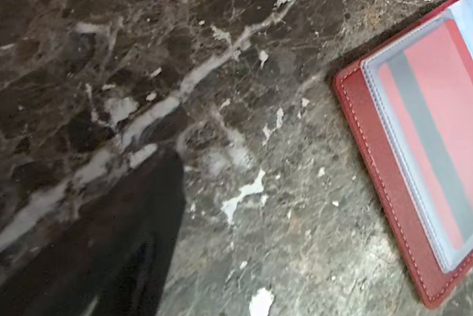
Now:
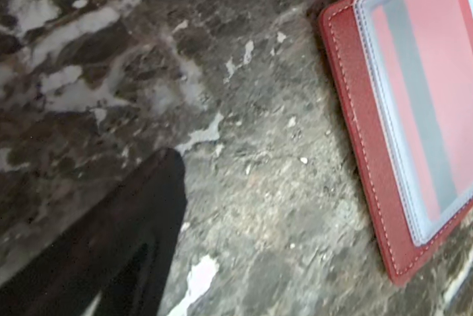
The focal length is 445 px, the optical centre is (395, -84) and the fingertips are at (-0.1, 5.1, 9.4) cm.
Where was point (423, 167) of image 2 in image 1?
[442, 201]
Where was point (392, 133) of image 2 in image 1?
[409, 173]
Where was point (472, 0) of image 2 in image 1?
[471, 47]
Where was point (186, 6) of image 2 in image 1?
[227, 88]
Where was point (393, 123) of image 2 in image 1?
[409, 164]
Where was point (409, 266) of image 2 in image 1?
[441, 292]
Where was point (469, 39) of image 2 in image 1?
[472, 82]
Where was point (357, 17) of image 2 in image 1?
[365, 76]
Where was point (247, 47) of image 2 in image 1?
[278, 114]
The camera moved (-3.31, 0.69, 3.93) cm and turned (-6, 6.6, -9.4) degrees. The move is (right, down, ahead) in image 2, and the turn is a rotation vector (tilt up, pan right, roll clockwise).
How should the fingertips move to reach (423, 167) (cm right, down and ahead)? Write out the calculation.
Same point in image 1: (442, 201)
Lens distortion: small
With the camera's turn undone = (442, 201) rotated by (6, -6.6, 9.4) degrees = (349, 139)
Shift in x = 349 - 423 = -74 px
Pixels from centre = 349 - 395 = -46 px
Depth = (focal length × move right - pixels from centre × move ahead) / shift = (445 × (-3.31) - (-46) × 3.93) / (-74) = (-1472.95 - (-180.78)) / (-74) = -1292.17 / (-74) = 17.5 cm
Right of the camera ≈ 1.1 cm
Down from the camera ≈ 9.3 cm
From the fingertips = (right, down, depth) - fingertips = (1.1, 9.3, 17.5) - (-0.1, 5.1, 9.4) = (1.2, 4.2, 8.1) cm
Between the fingers? no
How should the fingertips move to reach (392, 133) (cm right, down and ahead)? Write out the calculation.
Same point in image 1: (409, 173)
Lens distortion: small
With the camera's turn undone = (409, 173) rotated by (6, -6.6, 9.4) degrees = (322, 111)
Shift in x = 322 - 392 = -70 px
Pixels from centre = 322 - 395 = -73 px
Depth = (focal length × move right - pixels from centre × move ahead) / shift = (445 × (-3.31) - (-73) × 3.93) / (-70) = (-1472.95 - (-286.89)) / (-70) = -1186.06 / (-70) = 16.9 cm
Right of the camera ≈ -0.1 cm
Down from the camera ≈ 7.7 cm
From the fingertips = (right, down, depth) - fingertips = (-0.1, 7.7, 16.9) - (-0.1, 5.1, 9.4) = (0.0, 2.6, 7.5) cm
Between the fingers? no
